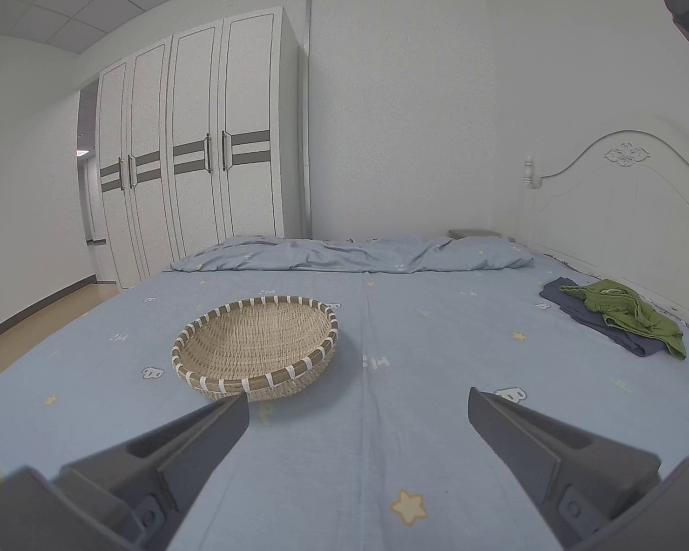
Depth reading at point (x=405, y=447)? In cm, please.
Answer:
24.8 cm
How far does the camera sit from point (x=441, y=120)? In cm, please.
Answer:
162.1 cm
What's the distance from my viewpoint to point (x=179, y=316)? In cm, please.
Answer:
57.0 cm
